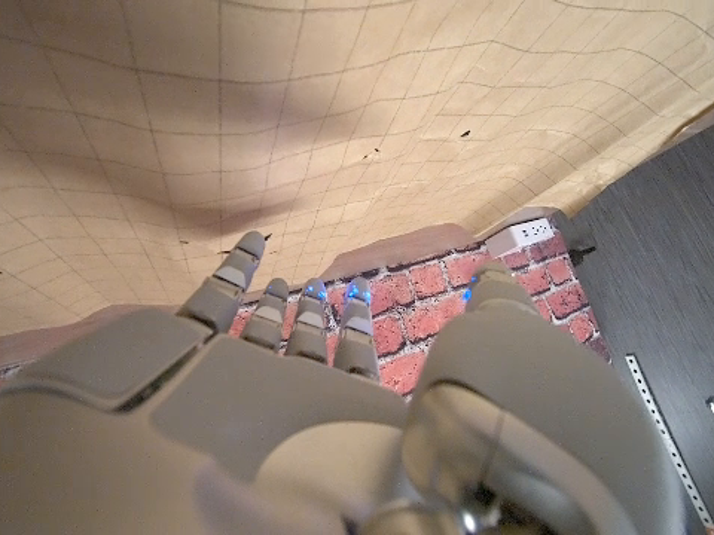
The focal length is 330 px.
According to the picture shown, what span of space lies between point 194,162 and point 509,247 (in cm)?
70.7

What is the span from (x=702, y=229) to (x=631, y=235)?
0.235 m

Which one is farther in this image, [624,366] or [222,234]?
[624,366]

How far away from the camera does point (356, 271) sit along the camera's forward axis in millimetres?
579

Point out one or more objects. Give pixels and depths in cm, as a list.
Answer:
- paper (156, 121): 12.6 cm

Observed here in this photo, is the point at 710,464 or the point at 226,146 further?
the point at 710,464

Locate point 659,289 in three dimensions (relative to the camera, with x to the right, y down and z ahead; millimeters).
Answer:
(1357, 93, 1559)

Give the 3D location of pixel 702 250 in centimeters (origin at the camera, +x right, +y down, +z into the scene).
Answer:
(140.4, -6.1, 142.6)

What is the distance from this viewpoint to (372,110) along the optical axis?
183 millimetres

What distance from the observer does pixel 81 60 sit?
4.03 inches

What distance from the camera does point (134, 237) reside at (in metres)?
0.203

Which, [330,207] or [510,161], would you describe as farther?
[510,161]

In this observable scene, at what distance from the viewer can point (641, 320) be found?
1.628 meters

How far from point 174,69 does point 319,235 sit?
0.198m

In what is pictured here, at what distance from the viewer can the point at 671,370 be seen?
5.109ft

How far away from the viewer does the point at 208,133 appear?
0.451 ft

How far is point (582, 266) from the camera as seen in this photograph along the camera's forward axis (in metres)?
1.811

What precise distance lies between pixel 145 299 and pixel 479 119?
0.333 meters
